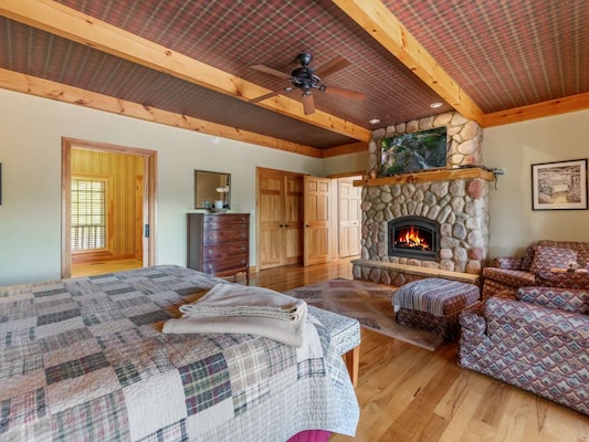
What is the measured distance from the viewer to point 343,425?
1.17 meters

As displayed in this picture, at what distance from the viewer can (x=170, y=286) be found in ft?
6.05

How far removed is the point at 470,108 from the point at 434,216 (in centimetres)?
157

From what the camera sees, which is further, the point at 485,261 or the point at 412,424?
the point at 485,261

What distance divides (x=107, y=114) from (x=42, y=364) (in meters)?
4.11

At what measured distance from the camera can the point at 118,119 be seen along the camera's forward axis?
421cm

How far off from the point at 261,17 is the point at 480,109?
3.58m

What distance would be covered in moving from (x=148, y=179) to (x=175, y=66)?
7.20 feet

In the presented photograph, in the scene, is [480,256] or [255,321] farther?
[480,256]

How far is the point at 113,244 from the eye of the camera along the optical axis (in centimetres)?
719

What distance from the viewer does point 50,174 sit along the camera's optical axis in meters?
3.70

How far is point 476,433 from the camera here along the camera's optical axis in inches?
61.5

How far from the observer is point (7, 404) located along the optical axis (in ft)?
2.37

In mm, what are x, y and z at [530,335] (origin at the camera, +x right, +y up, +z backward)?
(1492, -720, -1807)

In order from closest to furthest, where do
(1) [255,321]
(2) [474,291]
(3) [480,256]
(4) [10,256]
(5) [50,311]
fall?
(1) [255,321]
(5) [50,311]
(2) [474,291]
(4) [10,256]
(3) [480,256]

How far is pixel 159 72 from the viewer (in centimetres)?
330

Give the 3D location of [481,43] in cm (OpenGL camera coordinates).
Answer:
(168, 159, -259)

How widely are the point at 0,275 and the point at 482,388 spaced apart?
4829mm

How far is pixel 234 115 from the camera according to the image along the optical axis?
4.64 m

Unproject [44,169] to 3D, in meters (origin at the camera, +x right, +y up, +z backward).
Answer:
(-3.01, 0.62, -3.67)

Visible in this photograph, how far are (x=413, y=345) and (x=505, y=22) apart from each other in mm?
2780

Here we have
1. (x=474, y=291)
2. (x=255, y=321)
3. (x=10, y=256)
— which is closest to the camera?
(x=255, y=321)

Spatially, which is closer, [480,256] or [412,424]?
[412,424]
